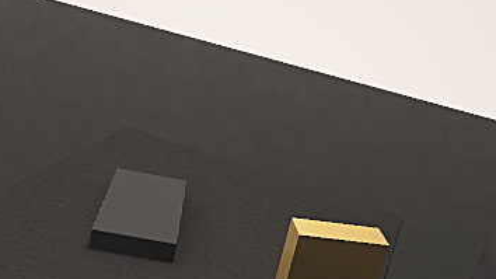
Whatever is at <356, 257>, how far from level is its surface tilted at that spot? about 90°
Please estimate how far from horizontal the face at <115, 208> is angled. about 0°
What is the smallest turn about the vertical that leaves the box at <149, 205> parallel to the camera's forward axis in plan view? about 6°
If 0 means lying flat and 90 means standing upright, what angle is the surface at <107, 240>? about 89°
